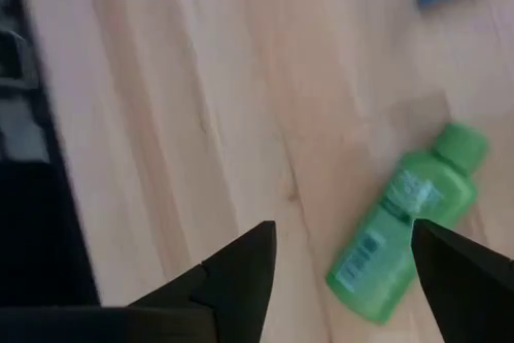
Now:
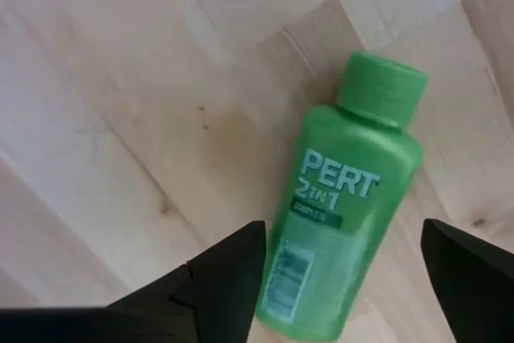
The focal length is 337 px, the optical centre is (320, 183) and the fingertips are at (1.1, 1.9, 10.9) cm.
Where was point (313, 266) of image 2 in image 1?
[381, 249]
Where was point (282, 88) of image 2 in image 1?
[395, 135]
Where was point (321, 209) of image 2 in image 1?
[400, 208]
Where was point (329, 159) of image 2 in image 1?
[414, 177]
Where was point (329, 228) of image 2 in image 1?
[400, 222]
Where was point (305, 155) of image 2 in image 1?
[400, 171]
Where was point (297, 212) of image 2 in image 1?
[384, 207]
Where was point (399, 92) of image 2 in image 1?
[469, 147]
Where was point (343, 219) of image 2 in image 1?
[410, 218]
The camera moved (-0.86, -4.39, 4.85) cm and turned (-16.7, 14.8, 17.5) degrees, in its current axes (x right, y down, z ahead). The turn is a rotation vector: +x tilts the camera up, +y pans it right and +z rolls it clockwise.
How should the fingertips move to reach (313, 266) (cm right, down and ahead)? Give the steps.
Match in image 1: (381, 249)
Lens distortion: small
Without the rotation = (381, 249) rotated by (16.7, -14.8, -17.5) degrees = (296, 143)
Shift in y = 143 - 266 = -123 px
Pixels from centre = 143 - 183 = -40 px
Depth = (focal length * move down - pixels from centre * move ahead) / shift = (337 * (-4.39) - (-40) * 4.85) / (-123) = (-1479.43 - (-194)) / (-123) = -1285.43 / (-123) = 10.5 cm
Right of the camera = (x - centre x) * depth / focal length = (313 - 320) * 10.5 / 337 = -0.2 cm
Down from the camera = (y - centre y) * depth / focal length = (266 - 183) * 10.5 / 337 = 2.6 cm
Offset = (right, down, depth) - fingertips = (-0.2, 2.6, 10.5) - (1.1, 1.9, 10.9) = (-1.3, 0.7, -0.4) cm
Would closing now pinch that exact spot? yes
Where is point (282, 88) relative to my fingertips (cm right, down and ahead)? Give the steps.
Match in image 1: (395, 135)
Lens distortion: small
Without the rotation = (395, 135) rotated by (16.7, -14.8, -17.5) degrees = (275, 21)
Shift in y = 21 - 88 = -67 px
Pixels from centre = 21 - 183 = -162 px
Depth = (focal length * move down - pixels from centre * move ahead) / shift = (337 * (-4.39) - (-162) * 4.85) / (-67) = (-1479.43 - (-785.7)) / (-67) = -693.73 / (-67) = 10.4 cm
Right of the camera = (x - centre x) * depth / focal length = (282 - 320) * 10.4 / 337 = -1.2 cm
Down from the camera = (y - centre y) * depth / focal length = (88 - 183) * 10.4 / 337 = -2.9 cm
Offset = (right, down, depth) - fingertips = (-1.2, -2.9, 10.4) - (1.1, 1.9, 10.9) = (-2.3, -4.8, -0.5) cm
Would closing now pinch that exact spot? no
